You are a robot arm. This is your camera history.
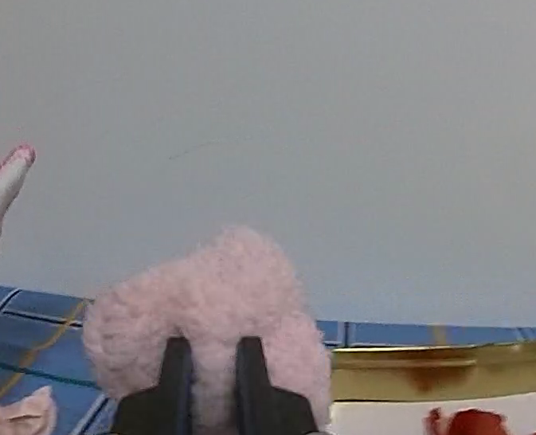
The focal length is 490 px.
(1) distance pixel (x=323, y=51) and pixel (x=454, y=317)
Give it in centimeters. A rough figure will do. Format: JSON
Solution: {"result_cm": 24}
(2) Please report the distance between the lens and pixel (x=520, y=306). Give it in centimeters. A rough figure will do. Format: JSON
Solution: {"result_cm": 38}
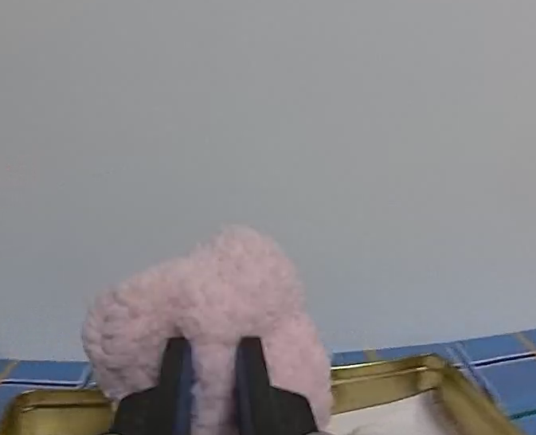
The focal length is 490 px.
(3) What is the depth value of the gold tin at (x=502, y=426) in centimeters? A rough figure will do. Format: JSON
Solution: {"result_cm": 25}
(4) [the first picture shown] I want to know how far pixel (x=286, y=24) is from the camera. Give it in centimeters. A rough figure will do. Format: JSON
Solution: {"result_cm": 34}
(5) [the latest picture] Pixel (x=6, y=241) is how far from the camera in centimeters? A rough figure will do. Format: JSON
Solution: {"result_cm": 37}
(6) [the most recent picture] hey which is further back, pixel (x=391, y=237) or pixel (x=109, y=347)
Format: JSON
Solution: {"result": "pixel (x=391, y=237)"}
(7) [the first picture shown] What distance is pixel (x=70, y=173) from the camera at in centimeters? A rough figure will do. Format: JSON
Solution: {"result_cm": 40}
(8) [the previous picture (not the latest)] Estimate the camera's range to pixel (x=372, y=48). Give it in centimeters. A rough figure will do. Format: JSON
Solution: {"result_cm": 34}
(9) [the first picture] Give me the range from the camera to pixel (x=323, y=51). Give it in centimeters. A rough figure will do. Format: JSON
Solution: {"result_cm": 34}
